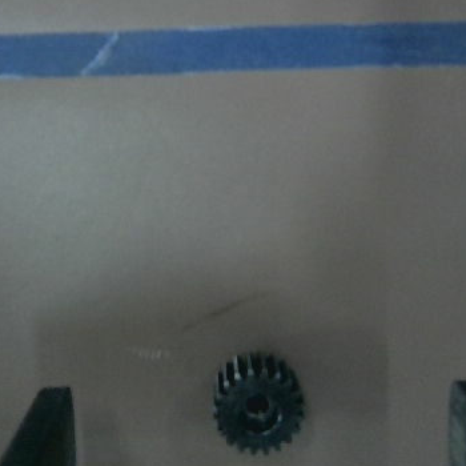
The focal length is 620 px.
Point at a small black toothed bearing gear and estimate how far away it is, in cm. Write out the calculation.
Position in the image: (256, 390)
Opposite edges: (258, 353), (258, 450)
Size in the image = 450 − 353 = 97 px
Actual size ≈ 2.3 cm
Depth = focal length × actual size ÷ size in the image = 620 × 2.3 ÷ 97 = 14.7 cm
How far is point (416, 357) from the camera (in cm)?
15.5
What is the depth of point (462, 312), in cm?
15.3
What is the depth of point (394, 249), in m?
0.151
